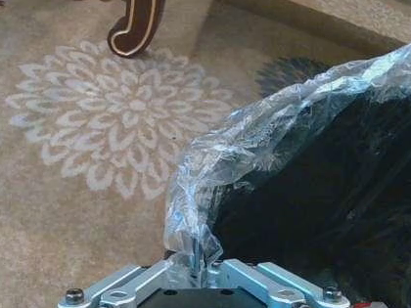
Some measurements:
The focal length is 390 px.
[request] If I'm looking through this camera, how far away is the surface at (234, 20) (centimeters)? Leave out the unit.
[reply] 111.9
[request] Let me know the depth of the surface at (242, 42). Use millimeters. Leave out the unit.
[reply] 1044
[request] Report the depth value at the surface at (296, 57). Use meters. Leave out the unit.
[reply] 1.077
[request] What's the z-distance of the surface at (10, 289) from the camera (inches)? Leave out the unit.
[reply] 17.5
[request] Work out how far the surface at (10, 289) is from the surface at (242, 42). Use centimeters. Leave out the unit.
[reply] 82.3
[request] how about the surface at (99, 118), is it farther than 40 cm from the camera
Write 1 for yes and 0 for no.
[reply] 1
